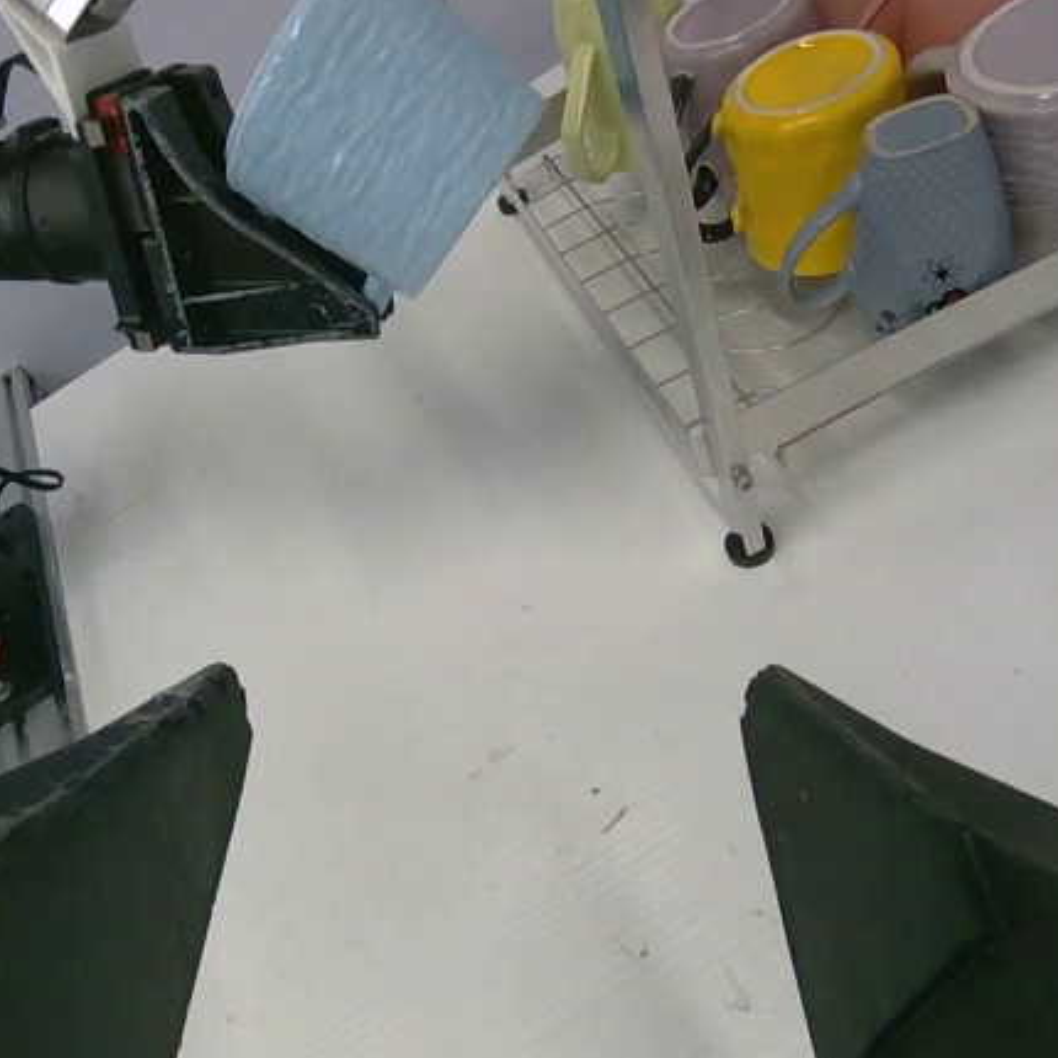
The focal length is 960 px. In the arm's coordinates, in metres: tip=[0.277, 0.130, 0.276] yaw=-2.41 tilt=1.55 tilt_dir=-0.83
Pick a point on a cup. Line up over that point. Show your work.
Cup: pixel (926, 195)
Where the gripper would land: (760, 1042)
Gap right in the image ≈ 0.132 m
Gap up in the image ≈ 0.285 m
Image right, in the arm's axes = (cos(yaw), sin(yaw)) = (cos(-2.41), sin(-2.41)) = (-0.744, -0.668)
Image up, in the arm's axes = (-sin(yaw), cos(yaw)) = (0.668, -0.744)
Move = gap right · image right + gap up · image up = 0.132 · (-0.744, -0.668) + 0.285 · (0.668, -0.744) = (0.092, -0.300) m
Target = tip + move = (0.277, 0.130) + (0.092, -0.300) = (0.369, -0.170) m
Distance to move = √(0.092² + (-0.300)²) = 0.314 m
Already lined up (within 0.02 m)? 0.314 ≥ 0.02, so no
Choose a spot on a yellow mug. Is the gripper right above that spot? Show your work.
Yellow mug: pixel (800, 109)
Where the gripper would land: (760, 1042)
Gap right in the image ≈ 0.096 m
Gap up in the image ≈ 0.357 m
Image right, in the arm's axes = (cos(yaw), sin(yaw)) = (cos(-2.41), sin(-2.41)) = (-0.744, -0.668)
Image up, in the arm's axes = (-sin(yaw), cos(yaw)) = (0.668, -0.744)
Move = gap right · image right + gap up · image up = 0.096 · (-0.744, -0.668) + 0.357 · (0.668, -0.744) = (0.167, -0.330) m
Target = tip + move = (0.277, 0.130) + (0.167, -0.330) = (0.444, -0.200) m
Distance to move = √(0.167² + (-0.330)²) = 0.370 m
Lined up (within 0.02 m)? 0.370 ≥ 0.02, so no
